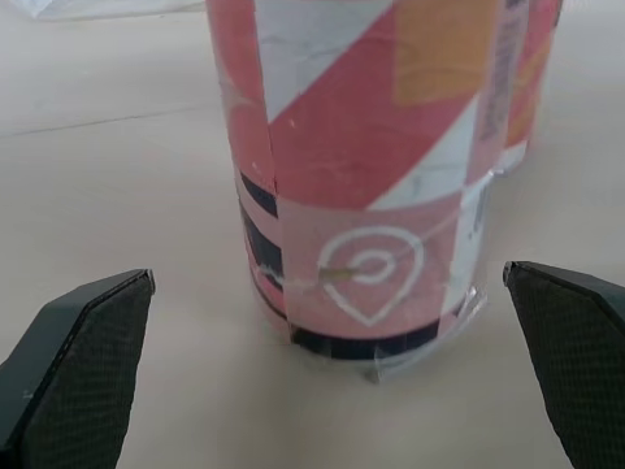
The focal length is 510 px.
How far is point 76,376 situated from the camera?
6.7 centimetres

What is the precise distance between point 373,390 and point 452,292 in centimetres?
3.2

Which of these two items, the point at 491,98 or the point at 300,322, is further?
the point at 300,322

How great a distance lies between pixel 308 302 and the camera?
0.130m

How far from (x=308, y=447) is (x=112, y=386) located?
0.182 ft

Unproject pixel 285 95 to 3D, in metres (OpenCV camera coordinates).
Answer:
(-0.005, -0.027, 0.098)

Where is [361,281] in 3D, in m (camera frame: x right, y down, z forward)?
(0.012, 0.011, 0.121)

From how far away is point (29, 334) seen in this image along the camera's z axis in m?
0.069

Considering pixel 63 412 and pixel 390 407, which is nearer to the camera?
pixel 63 412

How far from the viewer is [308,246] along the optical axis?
118 mm

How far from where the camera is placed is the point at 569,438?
3.20 inches

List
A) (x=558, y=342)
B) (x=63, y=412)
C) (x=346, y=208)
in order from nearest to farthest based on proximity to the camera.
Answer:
1. (x=63, y=412)
2. (x=558, y=342)
3. (x=346, y=208)

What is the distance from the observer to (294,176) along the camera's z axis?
10.8cm

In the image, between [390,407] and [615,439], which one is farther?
[390,407]

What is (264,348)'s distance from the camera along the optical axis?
0.460ft

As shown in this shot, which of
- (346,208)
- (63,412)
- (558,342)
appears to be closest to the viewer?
(63,412)

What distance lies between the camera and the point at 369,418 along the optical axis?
122 mm

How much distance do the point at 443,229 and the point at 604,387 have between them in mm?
50

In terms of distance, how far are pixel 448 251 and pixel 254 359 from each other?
0.192 feet

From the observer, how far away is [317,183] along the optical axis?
106mm

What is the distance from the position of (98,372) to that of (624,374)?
0.073m

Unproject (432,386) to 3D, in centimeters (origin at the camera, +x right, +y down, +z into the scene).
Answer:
(3.0, 3.8, 12.7)

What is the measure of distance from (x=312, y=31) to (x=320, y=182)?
3.0 centimetres
